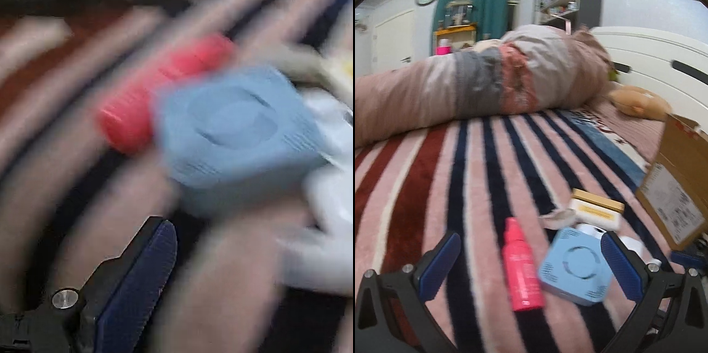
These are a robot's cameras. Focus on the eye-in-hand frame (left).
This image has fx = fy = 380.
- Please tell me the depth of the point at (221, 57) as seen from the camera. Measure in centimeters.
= 26.8
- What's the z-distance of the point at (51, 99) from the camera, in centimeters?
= 29.6
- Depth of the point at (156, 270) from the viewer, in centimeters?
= 10.9
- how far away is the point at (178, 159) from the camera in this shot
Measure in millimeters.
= 186
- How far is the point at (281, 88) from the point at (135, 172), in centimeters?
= 9.8
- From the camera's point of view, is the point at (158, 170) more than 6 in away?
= Yes.
